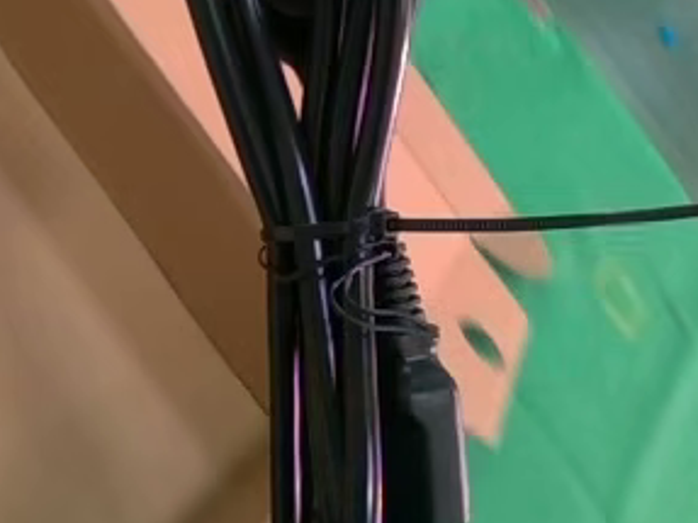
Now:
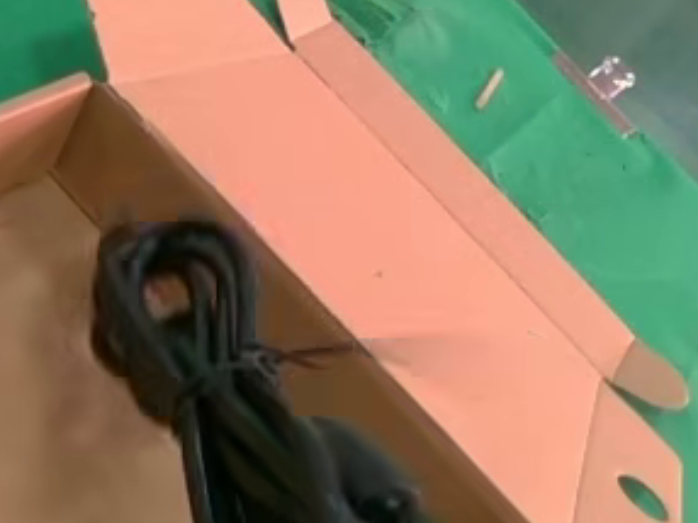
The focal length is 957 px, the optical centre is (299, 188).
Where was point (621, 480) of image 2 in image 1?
[464, 325]
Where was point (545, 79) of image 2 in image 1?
out of view
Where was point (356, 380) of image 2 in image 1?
[205, 178]
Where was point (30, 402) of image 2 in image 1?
out of view
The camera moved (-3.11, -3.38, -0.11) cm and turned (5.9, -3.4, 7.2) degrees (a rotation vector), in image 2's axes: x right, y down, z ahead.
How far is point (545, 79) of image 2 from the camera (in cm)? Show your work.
Match in image 1: out of view, so can't triangulate
Depth by eye ≈ 63.5 cm
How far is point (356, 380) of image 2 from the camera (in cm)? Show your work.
Match in image 1: (205, 178)
Lens distortion: small
Without the rotation = (205, 178) rotated by (-5.9, 3.4, -7.2) degrees = (267, 285)
Shift in y = 285 - 380 = -95 px
Pixels from centre = 285 - 188 = 97 px
Depth = (focal length × move down - pixels from centre × move ahead) / shift = (957 × (-3.38) - 97 × (-0.11)) / (-95) = (-3234.66 - (-10.67)) / (-95) = -3223.99 / (-95) = 33.9 cm
